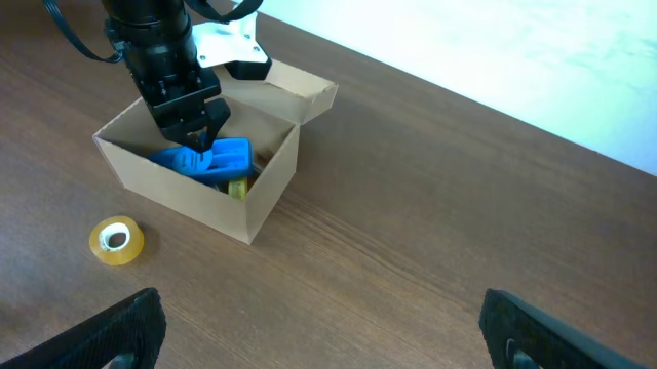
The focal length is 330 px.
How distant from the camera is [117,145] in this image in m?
0.399

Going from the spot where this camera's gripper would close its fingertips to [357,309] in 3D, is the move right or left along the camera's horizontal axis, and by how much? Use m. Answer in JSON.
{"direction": "right", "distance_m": 0.038}

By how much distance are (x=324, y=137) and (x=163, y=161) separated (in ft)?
0.801

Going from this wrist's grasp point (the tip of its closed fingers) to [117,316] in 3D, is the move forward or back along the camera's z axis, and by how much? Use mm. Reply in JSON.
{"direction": "back", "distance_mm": 21}

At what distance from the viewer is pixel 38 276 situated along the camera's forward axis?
1.209 ft

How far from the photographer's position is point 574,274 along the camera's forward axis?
1.497 ft

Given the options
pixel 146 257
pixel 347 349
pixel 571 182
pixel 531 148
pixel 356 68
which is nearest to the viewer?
pixel 347 349

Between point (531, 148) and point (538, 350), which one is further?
point (531, 148)

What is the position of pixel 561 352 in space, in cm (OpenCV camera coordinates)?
(4.6, 3.3, 6.5)

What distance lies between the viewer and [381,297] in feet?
1.324

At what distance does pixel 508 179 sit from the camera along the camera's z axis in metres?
0.544

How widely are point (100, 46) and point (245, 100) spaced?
382 millimetres

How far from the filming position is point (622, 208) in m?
0.539

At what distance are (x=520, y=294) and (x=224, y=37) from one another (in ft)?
1.532

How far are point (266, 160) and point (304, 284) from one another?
0.199 m

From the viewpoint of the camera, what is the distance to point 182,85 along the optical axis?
11.99 inches

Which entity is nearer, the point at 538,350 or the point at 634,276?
the point at 538,350

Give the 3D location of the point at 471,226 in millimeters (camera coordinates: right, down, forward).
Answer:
(212, 62, 482)

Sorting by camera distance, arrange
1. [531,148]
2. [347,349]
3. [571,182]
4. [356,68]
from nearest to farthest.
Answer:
[347,349] → [571,182] → [531,148] → [356,68]

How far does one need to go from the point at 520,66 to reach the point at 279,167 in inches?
18.39

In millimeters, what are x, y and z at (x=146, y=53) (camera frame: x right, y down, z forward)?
(-149, -107, 274)

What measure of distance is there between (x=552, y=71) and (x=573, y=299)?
0.369m

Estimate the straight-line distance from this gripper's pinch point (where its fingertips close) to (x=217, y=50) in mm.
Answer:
297

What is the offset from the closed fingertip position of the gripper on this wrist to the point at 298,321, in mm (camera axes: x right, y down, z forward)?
(-31, 122, 281)

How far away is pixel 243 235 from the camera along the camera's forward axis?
0.408m

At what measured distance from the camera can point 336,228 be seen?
0.452m

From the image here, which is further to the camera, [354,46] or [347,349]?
[354,46]
